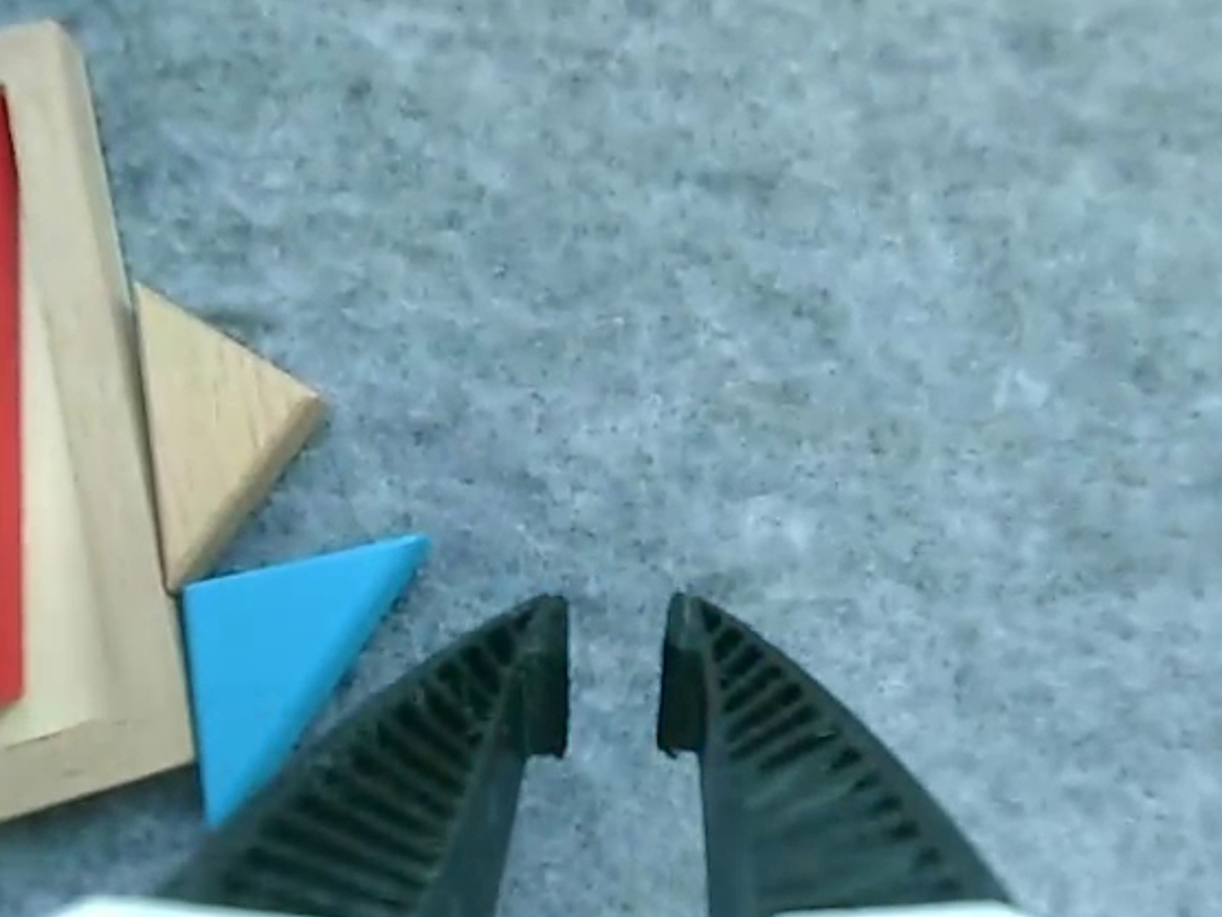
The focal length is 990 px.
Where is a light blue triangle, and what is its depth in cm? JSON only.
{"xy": [280, 647], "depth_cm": 13.5}
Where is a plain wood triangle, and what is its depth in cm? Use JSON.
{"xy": [214, 427], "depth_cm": 14.3}
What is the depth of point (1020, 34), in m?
0.170
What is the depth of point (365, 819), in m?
0.086
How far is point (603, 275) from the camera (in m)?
0.158
